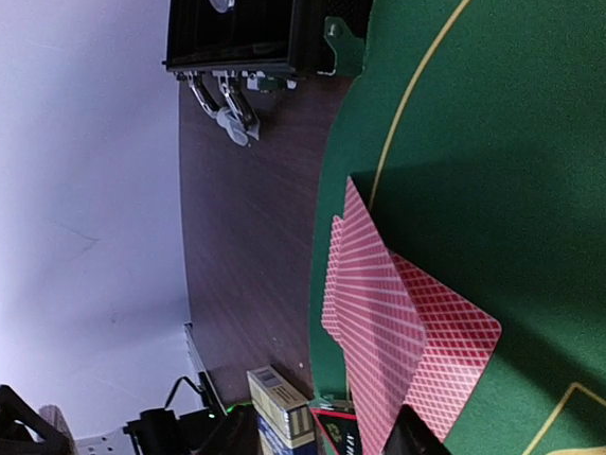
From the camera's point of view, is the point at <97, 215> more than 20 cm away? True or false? true
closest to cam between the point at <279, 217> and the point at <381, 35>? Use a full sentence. Of the point at <381, 35> and the point at <279, 217>, the one nearer the lens is the point at <381, 35>.
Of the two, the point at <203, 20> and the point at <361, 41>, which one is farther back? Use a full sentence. Of the point at <203, 20> and the point at <361, 41>, the one with the larger depth is the point at <203, 20>.
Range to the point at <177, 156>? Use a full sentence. Seen from the camera, the point at <177, 156> lies at a depth of 52.8 cm.
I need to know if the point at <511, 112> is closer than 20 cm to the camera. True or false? true
